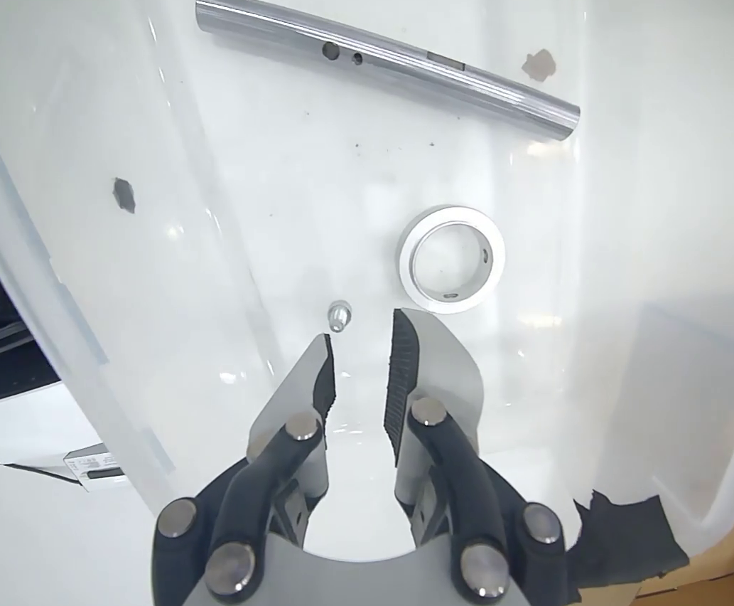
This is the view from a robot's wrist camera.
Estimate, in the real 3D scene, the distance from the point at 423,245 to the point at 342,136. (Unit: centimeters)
~6.2 cm
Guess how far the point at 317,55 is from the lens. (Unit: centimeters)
~13.3 cm
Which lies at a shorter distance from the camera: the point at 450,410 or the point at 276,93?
the point at 450,410
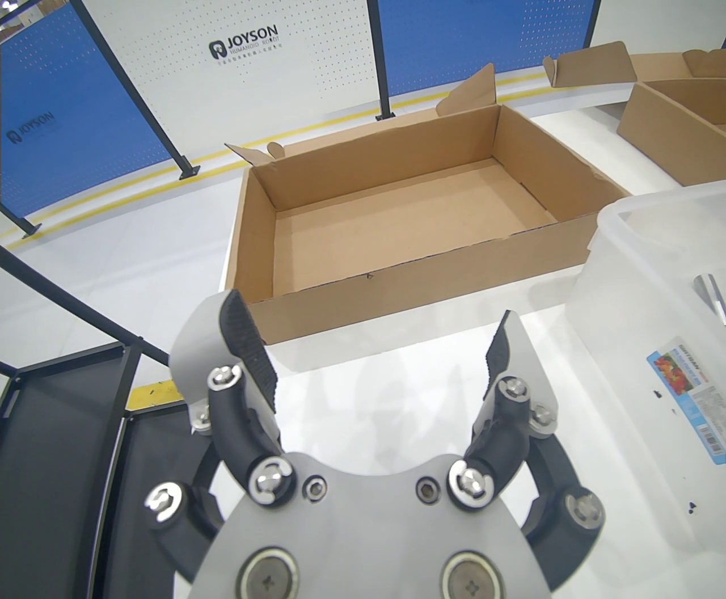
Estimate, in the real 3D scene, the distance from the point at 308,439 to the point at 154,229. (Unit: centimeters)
~154.0 cm
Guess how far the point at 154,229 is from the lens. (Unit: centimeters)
~131.1 cm
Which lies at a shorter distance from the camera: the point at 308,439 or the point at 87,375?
the point at 308,439
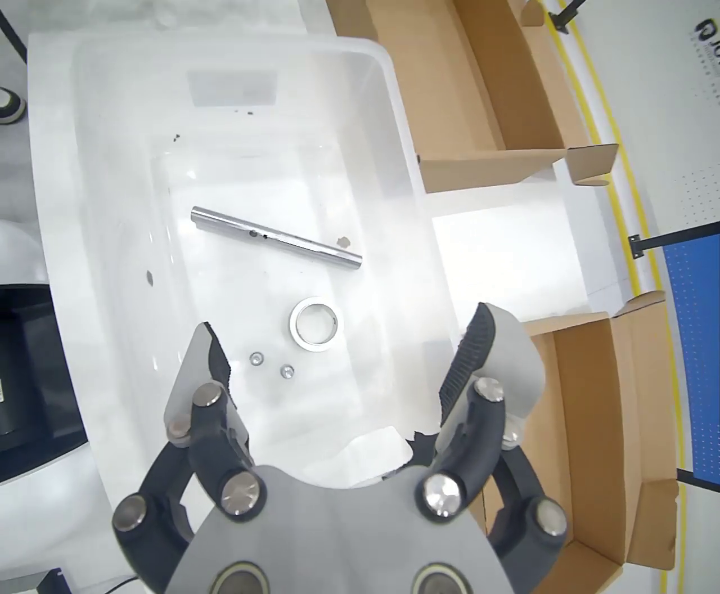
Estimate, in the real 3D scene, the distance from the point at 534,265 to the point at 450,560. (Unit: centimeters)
~40.1 cm
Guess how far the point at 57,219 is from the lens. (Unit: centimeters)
~19.4 cm
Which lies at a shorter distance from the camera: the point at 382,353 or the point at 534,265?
the point at 382,353
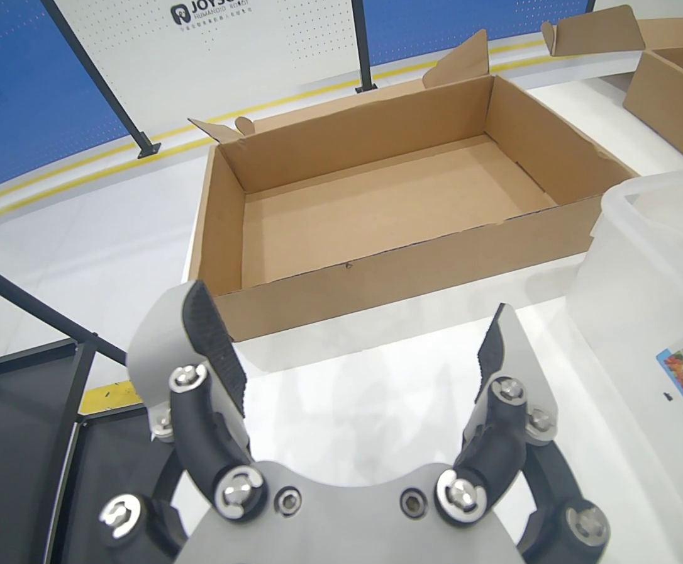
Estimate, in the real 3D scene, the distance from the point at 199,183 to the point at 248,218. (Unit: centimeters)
~119.5 cm
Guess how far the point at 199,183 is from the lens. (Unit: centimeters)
~134.6 cm
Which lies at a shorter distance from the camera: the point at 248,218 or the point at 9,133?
the point at 248,218
